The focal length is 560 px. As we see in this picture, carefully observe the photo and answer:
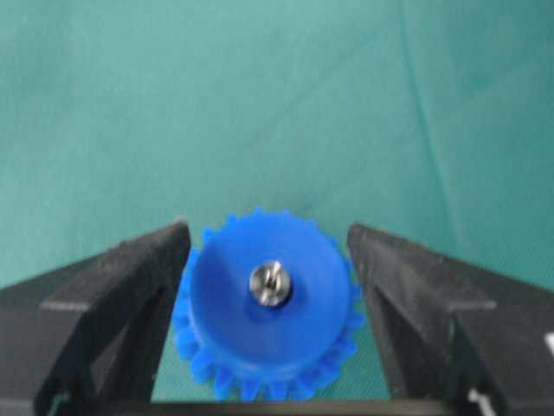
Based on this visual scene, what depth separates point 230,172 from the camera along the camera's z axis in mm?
233

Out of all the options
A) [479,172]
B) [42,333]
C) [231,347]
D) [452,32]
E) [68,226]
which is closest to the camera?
[42,333]

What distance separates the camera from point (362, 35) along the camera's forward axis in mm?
267

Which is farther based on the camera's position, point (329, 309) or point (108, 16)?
point (108, 16)

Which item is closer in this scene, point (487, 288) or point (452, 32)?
point (487, 288)

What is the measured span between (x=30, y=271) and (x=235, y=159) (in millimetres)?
91

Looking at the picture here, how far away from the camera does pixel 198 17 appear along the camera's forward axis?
26.3 cm

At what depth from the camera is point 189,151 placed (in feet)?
0.771

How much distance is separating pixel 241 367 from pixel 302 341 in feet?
0.062

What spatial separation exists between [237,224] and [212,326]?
3.3 centimetres

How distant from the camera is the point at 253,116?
24.4 cm

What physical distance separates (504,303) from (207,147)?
167mm

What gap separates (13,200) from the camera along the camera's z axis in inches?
8.66

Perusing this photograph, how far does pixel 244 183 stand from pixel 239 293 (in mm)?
73

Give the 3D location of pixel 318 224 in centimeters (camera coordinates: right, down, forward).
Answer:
(1.8, 0.3, 22.7)

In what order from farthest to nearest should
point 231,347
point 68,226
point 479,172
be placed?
1. point 479,172
2. point 68,226
3. point 231,347

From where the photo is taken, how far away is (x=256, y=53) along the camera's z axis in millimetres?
258

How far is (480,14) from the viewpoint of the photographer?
279 millimetres

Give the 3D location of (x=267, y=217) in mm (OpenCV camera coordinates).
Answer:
(-2, 0, 179)

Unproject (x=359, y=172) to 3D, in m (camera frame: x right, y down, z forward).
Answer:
(0.036, -0.018, 0.238)

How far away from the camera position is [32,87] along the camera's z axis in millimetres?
241

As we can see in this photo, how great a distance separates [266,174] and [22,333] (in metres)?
0.163

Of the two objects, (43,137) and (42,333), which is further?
(43,137)
